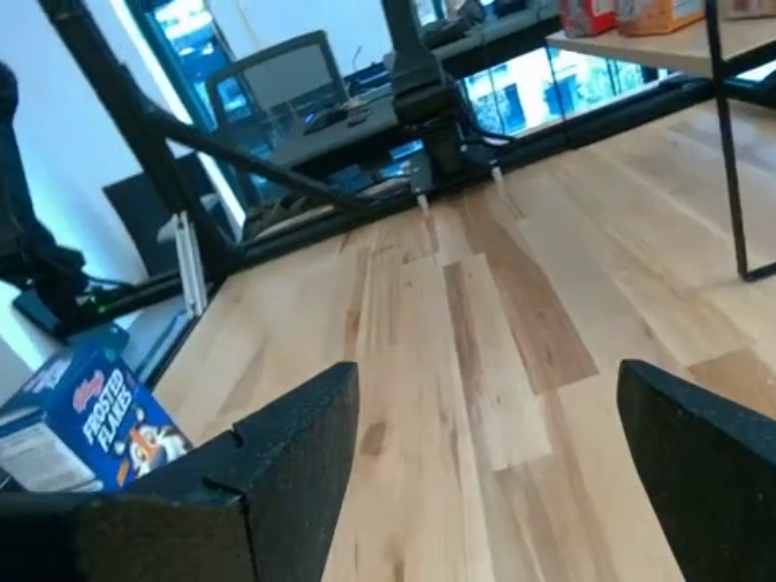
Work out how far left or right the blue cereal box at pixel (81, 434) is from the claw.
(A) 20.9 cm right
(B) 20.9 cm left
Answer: B
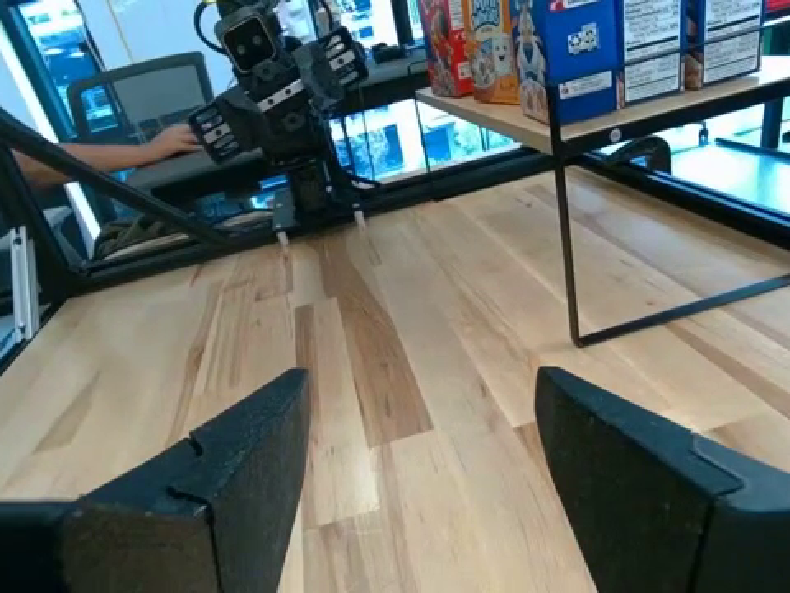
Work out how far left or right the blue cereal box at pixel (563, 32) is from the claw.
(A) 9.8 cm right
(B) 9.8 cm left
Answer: A
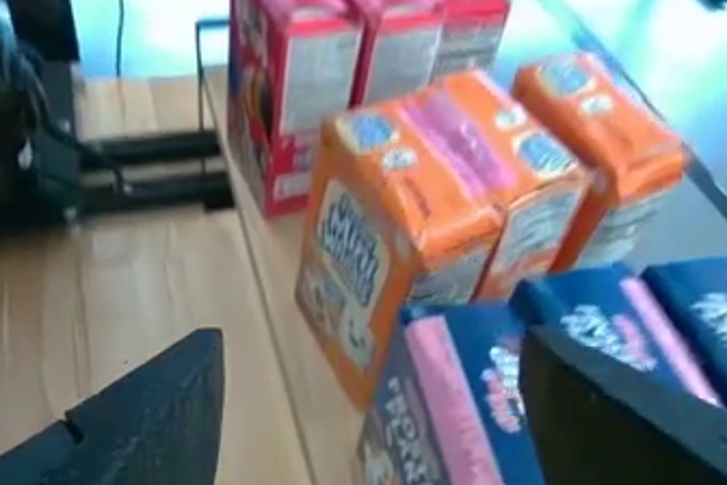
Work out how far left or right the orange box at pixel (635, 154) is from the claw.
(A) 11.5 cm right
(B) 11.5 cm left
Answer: A
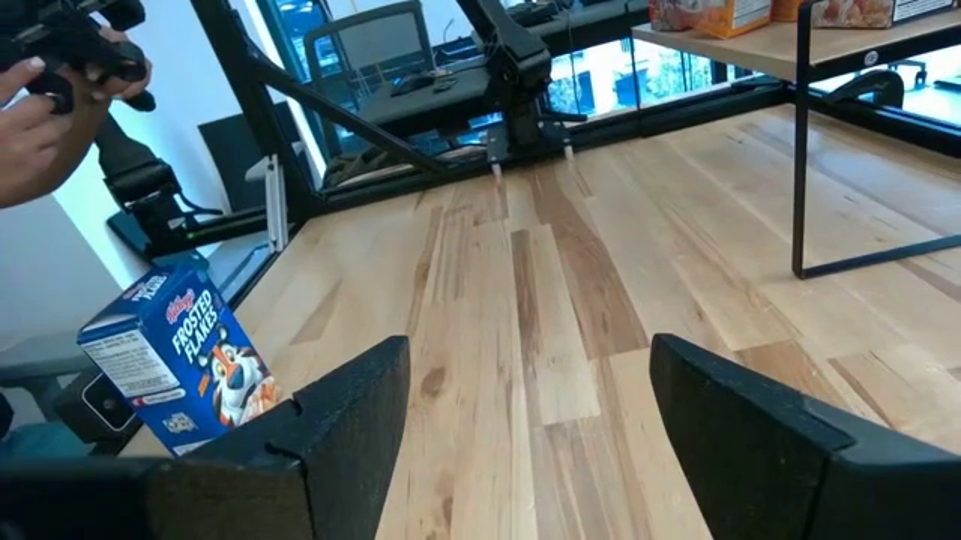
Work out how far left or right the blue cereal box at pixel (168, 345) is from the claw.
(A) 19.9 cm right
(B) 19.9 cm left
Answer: B
